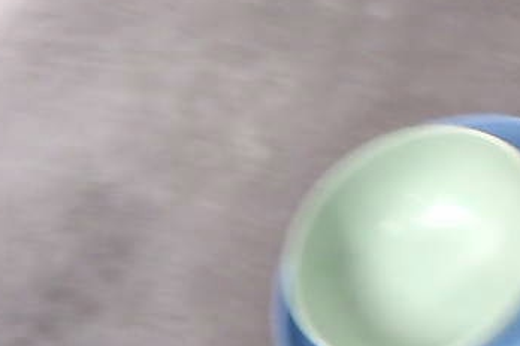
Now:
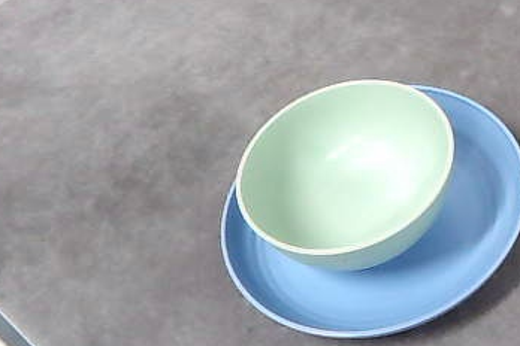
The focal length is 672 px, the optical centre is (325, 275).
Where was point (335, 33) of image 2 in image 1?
[222, 85]
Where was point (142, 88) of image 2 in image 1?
[56, 194]
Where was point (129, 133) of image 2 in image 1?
[51, 243]
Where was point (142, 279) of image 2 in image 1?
out of view
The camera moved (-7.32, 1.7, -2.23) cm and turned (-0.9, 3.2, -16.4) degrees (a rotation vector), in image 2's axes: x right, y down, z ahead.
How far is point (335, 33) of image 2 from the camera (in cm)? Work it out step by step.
Match in image 1: (222, 85)
Lens distortion: small
With the camera's turn undone = (222, 85) rotated by (0.9, -3.2, 16.4) degrees = (244, 45)
Disparity in x = 244 - 335 = -91 px
Pixels from centre = 244 - 325 = -81 px
Depth = (focal length * move right - pixels from centre * move ahead) / disparity = (672 * (-7.32) - (-81) * (-2.23)) / (-91) = (-4919.04 - 180.63) / (-91) = -5099.67 / (-91) = 56.0 cm
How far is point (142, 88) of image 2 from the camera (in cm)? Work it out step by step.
Match in image 1: (56, 194)
Lens distortion: small
With the camera's turn undone = (56, 194) rotated by (0.9, -3.2, 16.4) degrees = (48, 101)
Disparity in x = 48 - 142 = -94 px
Pixels from centre = 48 - 325 = -277 px
Depth = (focal length * move right - pixels from centre * move ahead) / disparity = (672 * (-7.32) - (-277) * (-2.23)) / (-94) = (-4919.04 - 617.71) / (-94) = -5536.75 / (-94) = 58.9 cm
